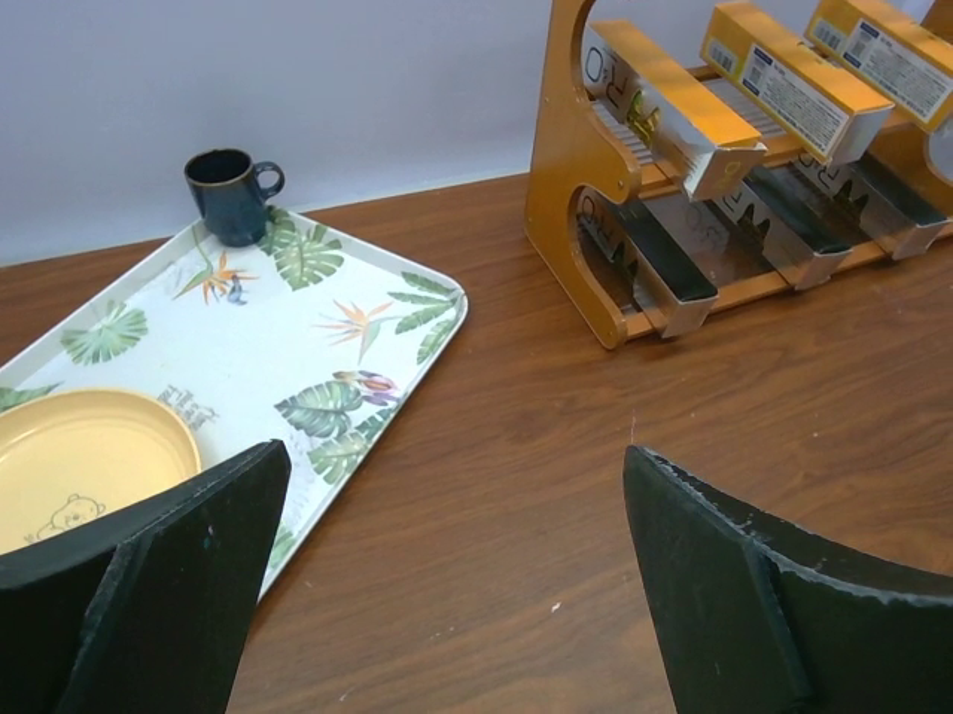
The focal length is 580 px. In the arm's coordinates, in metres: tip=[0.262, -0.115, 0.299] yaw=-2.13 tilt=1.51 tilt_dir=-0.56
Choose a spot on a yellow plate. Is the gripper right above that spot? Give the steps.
Yellow plate: pixel (84, 452)
Where the gripper would land: (457, 674)
Offset right in the picture: about -0.289 m
Offset up in the picture: about 0.145 m
Picture right, in the arm's axes = (cos(yaw), sin(yaw)) = (cos(-2.13), sin(-2.13)) = (-0.531, -0.848)
Picture up, in the arm's axes = (-sin(yaw), cos(yaw)) = (0.848, -0.531)
Move = offset right * picture right + offset up * picture up = -0.289 * (-0.531, -0.848) + 0.145 * (0.848, -0.531) = (0.276, 0.168) m
Goal = tip + move = (0.262, -0.115) + (0.276, 0.168) = (0.538, 0.053) m
Distance to move = sqrt(0.276^2 + 0.168^2) = 0.323 m
Lined up (within 0.02 m)? 0.323 >= 0.02, so no
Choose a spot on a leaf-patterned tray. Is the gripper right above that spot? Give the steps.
Leaf-patterned tray: pixel (295, 338)
Where the gripper would land: (457, 674)
Offset right in the picture: about -0.153 m
Offset up in the picture: about 0.270 m
Picture right, in the arm's axes = (cos(yaw), sin(yaw)) = (cos(-2.13), sin(-2.13)) = (-0.531, -0.848)
Picture up, in the arm's axes = (-sin(yaw), cos(yaw)) = (0.848, -0.531)
Move = offset right * picture right + offset up * picture up = -0.153 * (-0.531, -0.848) + 0.270 * (0.848, -0.531) = (0.310, -0.014) m
Goal = tip + move = (0.262, -0.115) + (0.310, -0.014) = (0.572, -0.129) m
Distance to move = sqrt(0.310^2 + (-0.014)^2) = 0.310 m
Lined up (within 0.02 m)? 0.310 >= 0.02, so no
